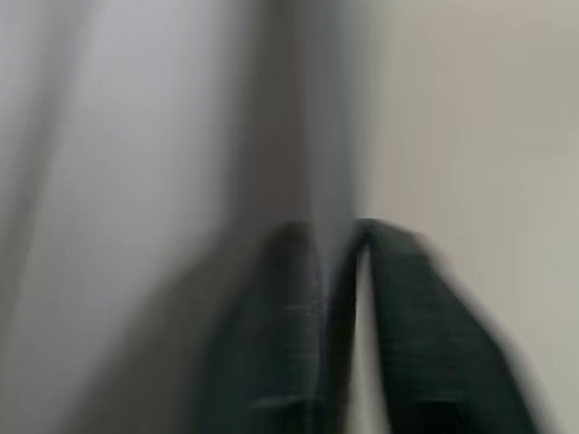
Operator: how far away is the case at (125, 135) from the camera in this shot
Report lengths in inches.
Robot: 4.5 in
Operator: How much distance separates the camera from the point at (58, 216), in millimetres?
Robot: 108 mm
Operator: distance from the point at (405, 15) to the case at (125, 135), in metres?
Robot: 0.073 m
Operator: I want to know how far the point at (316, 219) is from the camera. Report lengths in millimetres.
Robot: 98 mm
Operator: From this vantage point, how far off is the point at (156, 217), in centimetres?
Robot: 10.4 cm
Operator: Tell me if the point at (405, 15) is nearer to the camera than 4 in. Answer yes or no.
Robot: no
